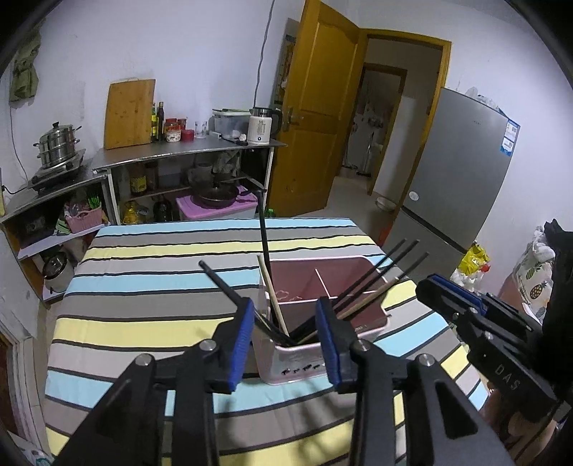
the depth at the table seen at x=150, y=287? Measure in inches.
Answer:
The camera is 12.9 in from the table seen at x=150, y=287.
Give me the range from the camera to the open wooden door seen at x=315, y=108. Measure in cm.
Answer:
145.5 cm from the camera.
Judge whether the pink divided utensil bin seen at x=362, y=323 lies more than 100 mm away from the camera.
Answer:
yes
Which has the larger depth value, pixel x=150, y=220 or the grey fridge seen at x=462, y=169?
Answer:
Pixel x=150, y=220 lies farther out.
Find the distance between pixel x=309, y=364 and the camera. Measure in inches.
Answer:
Its depth is about 9.4 in.
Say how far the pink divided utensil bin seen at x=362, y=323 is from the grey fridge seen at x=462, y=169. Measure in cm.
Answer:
Just about 107.0 cm.
